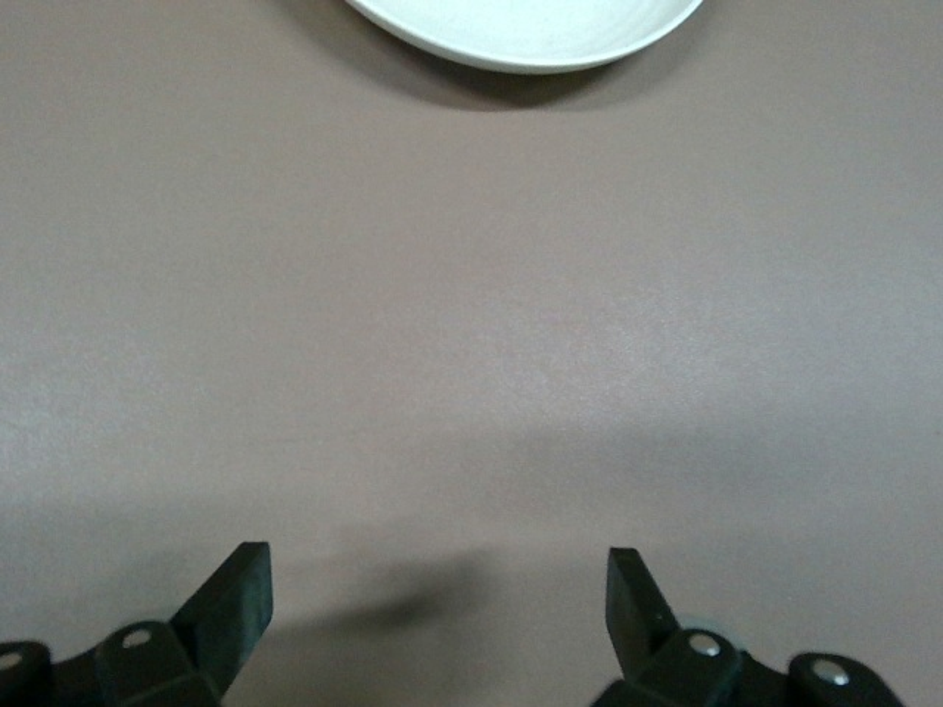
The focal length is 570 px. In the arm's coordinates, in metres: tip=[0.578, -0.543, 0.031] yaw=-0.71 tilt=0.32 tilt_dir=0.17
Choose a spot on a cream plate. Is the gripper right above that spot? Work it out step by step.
Cream plate: at (498, 36)
Where the gripper would land: (424, 553)
Error right in the picture ≈ 0.029 m
Error up in the picture ≈ 0.203 m
Picture right, in the arm's axes = (cos(yaw), sin(yaw)) = (cos(-0.71), sin(-0.71)) = (0.758, -0.652)
Picture up, in the arm's axes = (-sin(yaw), cos(yaw)) = (0.652, 0.758)
Move = error right * picture right + error up * picture up = 0.029 * (0.758, -0.652) + 0.203 * (0.652, 0.758) = (0.154, 0.135) m
Target = tip + move = (0.578, -0.543) + (0.154, 0.135) = (0.732, -0.408) m
Length of the move = sqrt(0.154^2 + 0.135^2) = 0.205 m
Lined up (within 0.02 m)? 0.205 >= 0.02, so no
